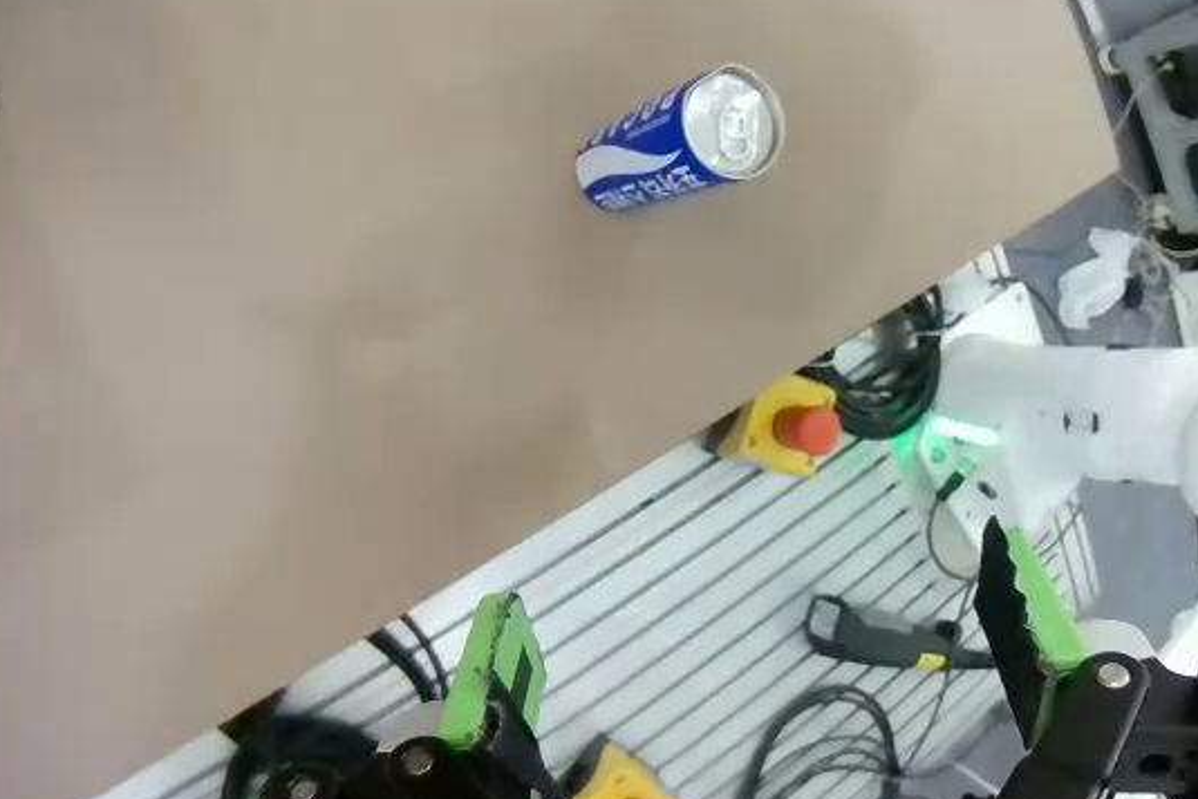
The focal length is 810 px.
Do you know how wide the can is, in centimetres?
4.7
